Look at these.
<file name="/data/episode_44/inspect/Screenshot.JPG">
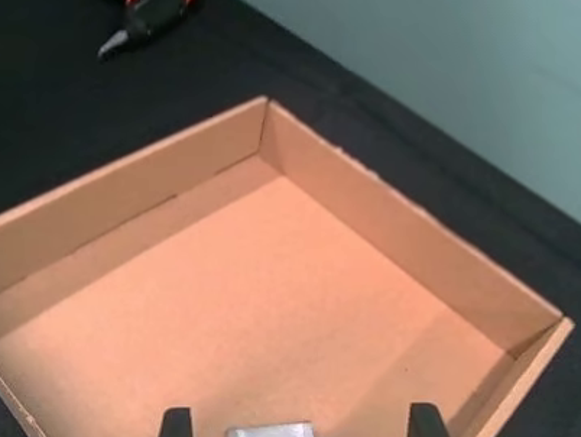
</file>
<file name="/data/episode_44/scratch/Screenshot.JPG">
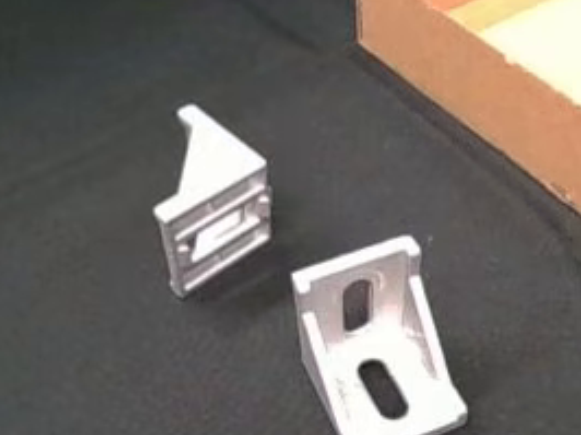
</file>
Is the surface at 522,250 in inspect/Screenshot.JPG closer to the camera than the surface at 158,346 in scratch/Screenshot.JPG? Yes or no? no
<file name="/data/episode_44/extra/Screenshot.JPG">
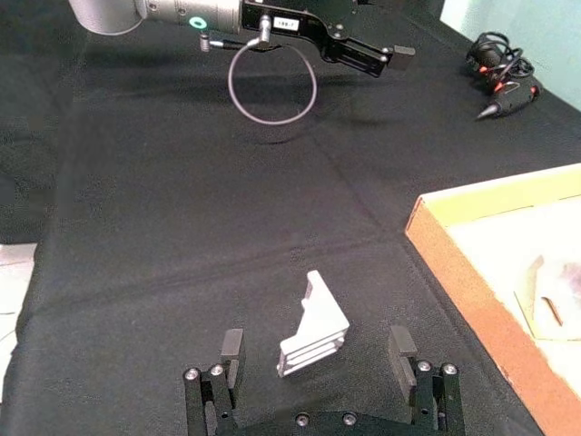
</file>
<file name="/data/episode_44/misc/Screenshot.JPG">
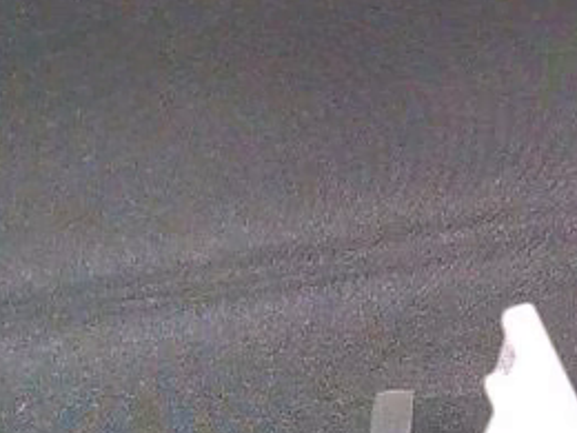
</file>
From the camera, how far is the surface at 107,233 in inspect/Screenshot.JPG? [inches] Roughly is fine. 11 inches
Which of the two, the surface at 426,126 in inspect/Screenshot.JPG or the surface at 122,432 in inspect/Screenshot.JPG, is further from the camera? the surface at 426,126 in inspect/Screenshot.JPG
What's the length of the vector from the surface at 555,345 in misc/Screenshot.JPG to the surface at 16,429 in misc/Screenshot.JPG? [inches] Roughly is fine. 5 inches
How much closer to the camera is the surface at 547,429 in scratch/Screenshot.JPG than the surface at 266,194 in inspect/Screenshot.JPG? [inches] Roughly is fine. 4 inches
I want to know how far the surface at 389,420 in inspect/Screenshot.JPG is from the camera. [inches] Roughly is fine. 10 inches
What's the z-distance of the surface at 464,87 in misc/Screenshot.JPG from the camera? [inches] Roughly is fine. 10 inches
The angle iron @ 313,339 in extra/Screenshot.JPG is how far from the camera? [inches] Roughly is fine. 7 inches
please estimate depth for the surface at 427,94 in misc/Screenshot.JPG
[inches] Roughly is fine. 10 inches
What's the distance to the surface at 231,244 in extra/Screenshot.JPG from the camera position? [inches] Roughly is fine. 11 inches
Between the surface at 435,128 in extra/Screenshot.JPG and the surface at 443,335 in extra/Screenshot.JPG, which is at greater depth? the surface at 435,128 in extra/Screenshot.JPG
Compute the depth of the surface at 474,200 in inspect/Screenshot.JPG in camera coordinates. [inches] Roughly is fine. 15 inches
